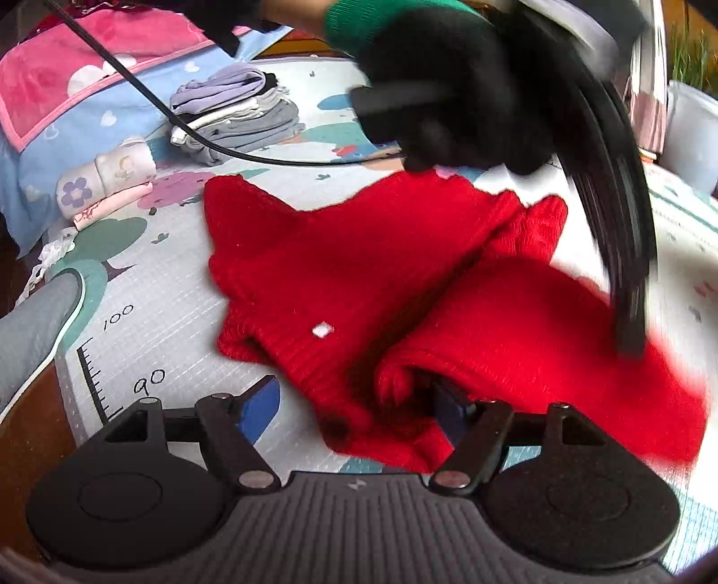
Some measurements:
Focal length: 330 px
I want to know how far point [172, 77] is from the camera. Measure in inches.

around 22.5 inches

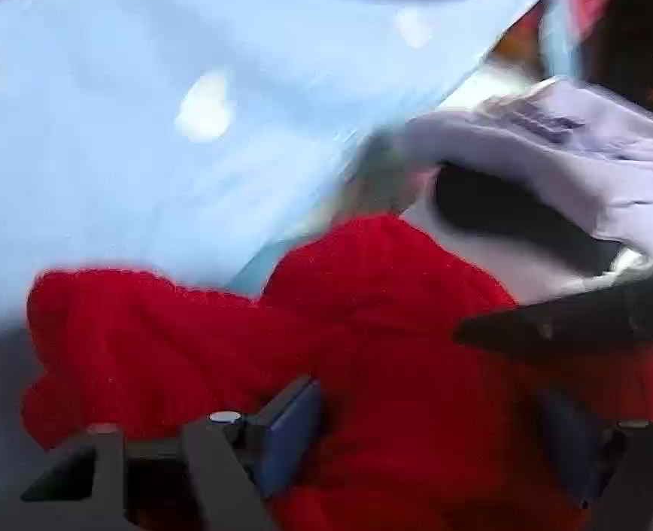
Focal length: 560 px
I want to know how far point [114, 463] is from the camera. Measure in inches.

around 3.4 inches

